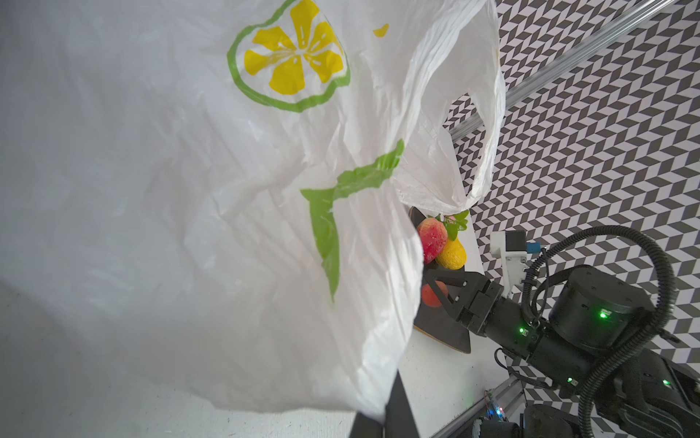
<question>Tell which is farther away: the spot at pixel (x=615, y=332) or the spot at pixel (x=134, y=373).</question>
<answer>the spot at pixel (x=615, y=332)</answer>
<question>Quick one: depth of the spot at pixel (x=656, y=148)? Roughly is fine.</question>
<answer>560 millimeters</answer>
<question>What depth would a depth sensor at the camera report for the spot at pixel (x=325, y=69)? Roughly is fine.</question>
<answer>145 millimeters</answer>
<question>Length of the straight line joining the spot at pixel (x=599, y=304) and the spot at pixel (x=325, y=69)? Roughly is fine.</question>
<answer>301 millimeters</answer>
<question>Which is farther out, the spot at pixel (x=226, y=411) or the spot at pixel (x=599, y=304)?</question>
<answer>the spot at pixel (x=599, y=304)</answer>
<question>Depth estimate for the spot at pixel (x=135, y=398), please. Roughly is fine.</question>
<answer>156 millimeters</answer>
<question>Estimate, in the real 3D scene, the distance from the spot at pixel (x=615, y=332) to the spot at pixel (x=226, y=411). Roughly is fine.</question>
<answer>352 millimeters</answer>
